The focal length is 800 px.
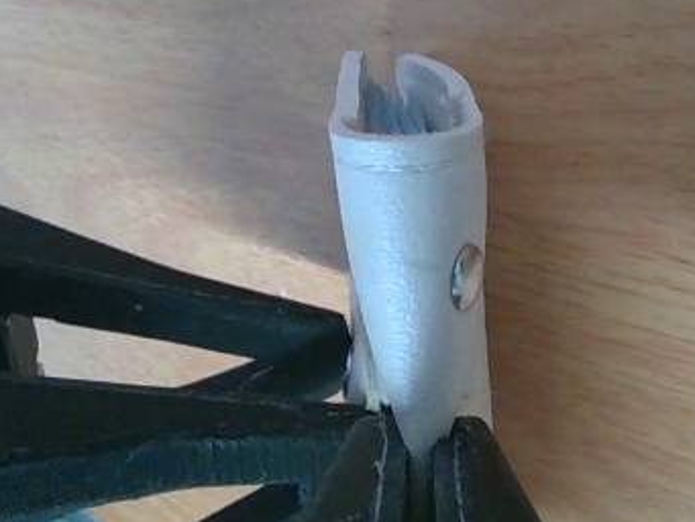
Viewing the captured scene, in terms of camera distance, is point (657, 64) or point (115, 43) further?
point (115, 43)

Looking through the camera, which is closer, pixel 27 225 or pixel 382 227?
pixel 382 227

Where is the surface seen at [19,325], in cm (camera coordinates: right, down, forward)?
(-5.8, 1.1, 15.0)

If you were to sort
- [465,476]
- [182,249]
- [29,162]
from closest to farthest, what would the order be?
1. [465,476]
2. [182,249]
3. [29,162]

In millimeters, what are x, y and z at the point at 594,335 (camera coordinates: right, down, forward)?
(43, 13, 140)

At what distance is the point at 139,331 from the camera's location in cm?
14.6

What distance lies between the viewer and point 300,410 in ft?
0.414

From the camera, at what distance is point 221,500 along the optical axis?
0.266 m

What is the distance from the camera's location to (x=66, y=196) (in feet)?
0.932

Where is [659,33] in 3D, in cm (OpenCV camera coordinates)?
(4.6, -3.4, 11.3)

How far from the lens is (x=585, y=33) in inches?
4.79

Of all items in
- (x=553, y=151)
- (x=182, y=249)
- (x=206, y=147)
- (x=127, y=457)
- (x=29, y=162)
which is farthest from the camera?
(x=29, y=162)

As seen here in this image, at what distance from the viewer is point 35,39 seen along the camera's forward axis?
0.266 metres

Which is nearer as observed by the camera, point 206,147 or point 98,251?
point 98,251

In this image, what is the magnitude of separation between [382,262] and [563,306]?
0.071m

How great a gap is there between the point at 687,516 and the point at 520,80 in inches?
3.14

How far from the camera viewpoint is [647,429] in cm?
13.8

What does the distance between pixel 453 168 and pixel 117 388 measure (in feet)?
0.210

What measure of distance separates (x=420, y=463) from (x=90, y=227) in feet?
0.709

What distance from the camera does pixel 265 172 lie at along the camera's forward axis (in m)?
0.195

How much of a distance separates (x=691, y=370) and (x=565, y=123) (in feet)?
0.147

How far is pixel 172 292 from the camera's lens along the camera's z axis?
144 millimetres
